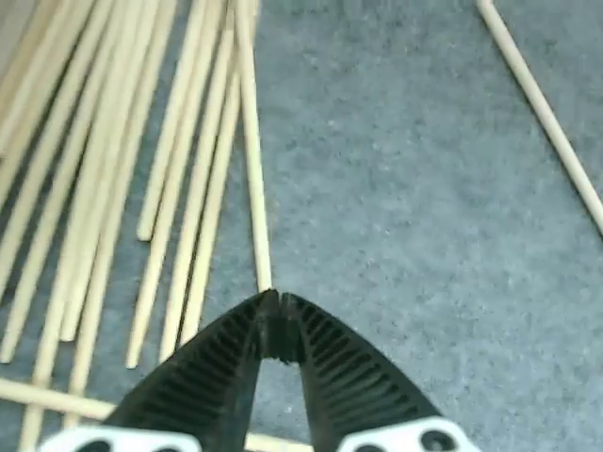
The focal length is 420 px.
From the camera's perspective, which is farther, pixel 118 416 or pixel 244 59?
pixel 244 59

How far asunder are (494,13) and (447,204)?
9.6cm

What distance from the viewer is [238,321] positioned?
0.372ft

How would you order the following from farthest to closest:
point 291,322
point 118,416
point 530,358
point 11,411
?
point 530,358 → point 11,411 → point 291,322 → point 118,416

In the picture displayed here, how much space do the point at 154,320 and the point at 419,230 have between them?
0.389 feet

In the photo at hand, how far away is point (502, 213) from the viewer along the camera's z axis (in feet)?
0.654

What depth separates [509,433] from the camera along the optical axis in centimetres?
19.5

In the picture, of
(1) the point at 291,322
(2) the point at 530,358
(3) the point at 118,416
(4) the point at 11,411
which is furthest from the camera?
(2) the point at 530,358

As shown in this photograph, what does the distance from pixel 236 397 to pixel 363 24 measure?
6.53 inches

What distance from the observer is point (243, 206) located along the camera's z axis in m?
0.178

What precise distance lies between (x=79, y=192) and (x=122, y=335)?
0.194 feet

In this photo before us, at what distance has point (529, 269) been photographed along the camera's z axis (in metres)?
0.202

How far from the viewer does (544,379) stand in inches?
7.88

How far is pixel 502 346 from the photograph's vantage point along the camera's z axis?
19.7cm

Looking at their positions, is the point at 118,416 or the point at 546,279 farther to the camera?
the point at 546,279

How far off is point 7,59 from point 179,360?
0.467 feet

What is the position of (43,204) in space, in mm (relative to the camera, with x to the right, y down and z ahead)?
(-105, -8, 166)

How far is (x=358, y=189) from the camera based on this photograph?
0.184 m

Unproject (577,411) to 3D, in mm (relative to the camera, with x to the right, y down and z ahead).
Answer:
(126, 88, 202)

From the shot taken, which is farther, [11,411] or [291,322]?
[11,411]

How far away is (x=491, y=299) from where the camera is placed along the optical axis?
198 millimetres

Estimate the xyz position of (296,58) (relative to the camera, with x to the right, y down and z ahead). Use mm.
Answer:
(-7, -72, 184)

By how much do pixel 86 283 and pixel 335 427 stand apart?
12.7 centimetres
